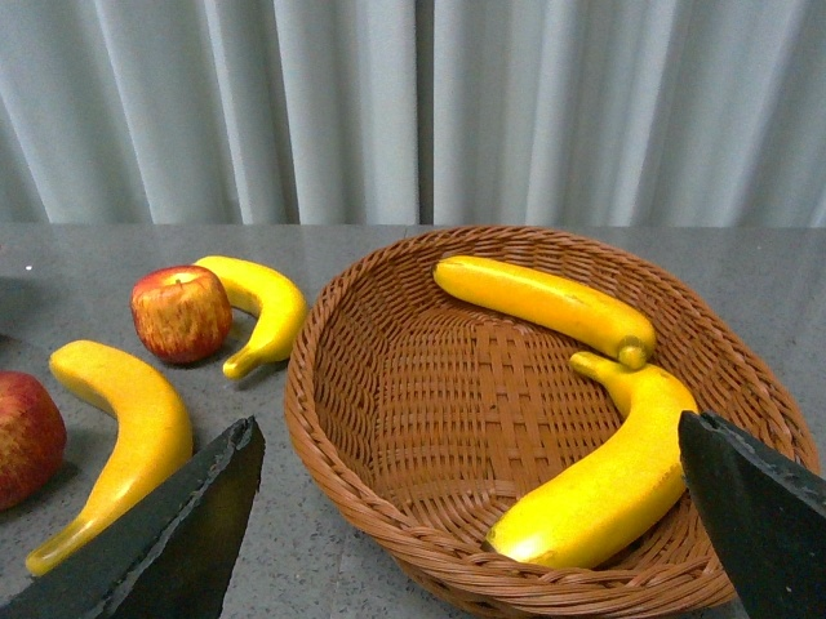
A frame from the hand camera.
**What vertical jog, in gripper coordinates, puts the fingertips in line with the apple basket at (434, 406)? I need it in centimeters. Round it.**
Down by 15 cm

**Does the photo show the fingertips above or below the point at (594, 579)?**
Above

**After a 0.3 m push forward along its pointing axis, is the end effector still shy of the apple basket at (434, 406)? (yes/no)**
No

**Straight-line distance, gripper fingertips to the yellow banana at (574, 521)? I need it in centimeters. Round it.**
14 cm

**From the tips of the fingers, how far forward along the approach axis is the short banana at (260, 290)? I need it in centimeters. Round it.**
30 cm

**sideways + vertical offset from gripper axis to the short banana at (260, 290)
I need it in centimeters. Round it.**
Left by 14 cm and down by 12 cm

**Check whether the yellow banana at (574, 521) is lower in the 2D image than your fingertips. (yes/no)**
Yes

